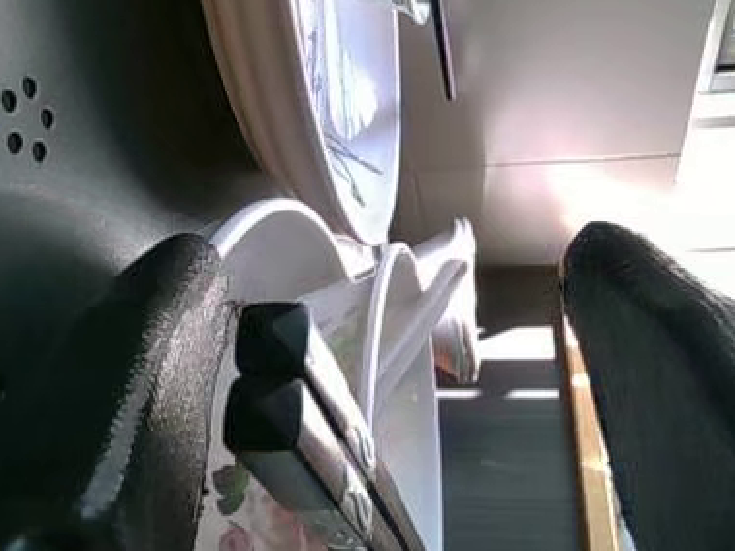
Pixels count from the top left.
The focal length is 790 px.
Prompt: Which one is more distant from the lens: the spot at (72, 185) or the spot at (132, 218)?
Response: The spot at (132, 218)

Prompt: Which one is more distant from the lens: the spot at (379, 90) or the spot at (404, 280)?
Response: The spot at (379, 90)

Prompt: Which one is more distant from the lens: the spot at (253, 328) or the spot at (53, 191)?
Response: The spot at (53, 191)

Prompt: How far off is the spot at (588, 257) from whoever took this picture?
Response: 4.0 in

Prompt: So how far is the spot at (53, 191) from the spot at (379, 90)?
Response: 9.2 in

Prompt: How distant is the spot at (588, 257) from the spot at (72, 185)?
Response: 4.0 in

